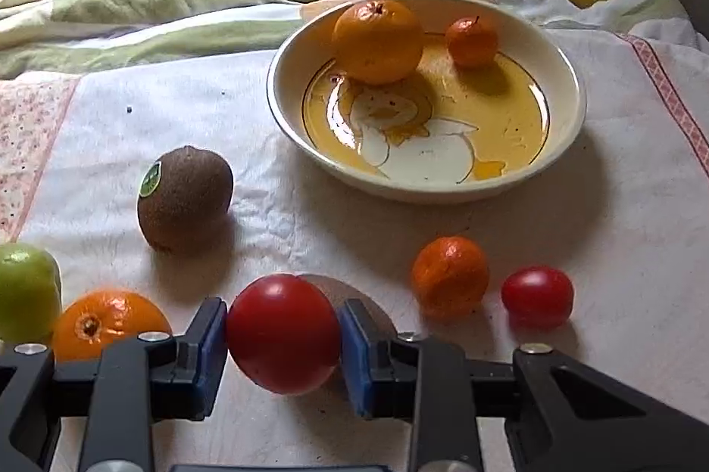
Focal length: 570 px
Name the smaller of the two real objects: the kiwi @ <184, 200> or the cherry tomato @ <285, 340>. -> cherry tomato
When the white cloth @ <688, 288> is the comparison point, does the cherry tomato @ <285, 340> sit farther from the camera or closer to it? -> closer
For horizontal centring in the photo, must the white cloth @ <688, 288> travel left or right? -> left
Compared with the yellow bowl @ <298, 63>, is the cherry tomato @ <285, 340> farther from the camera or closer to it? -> closer
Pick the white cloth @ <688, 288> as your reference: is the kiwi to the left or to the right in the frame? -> left
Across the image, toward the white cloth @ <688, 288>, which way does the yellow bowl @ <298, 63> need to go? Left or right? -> right
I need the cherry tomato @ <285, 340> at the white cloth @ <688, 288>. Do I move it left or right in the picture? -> right
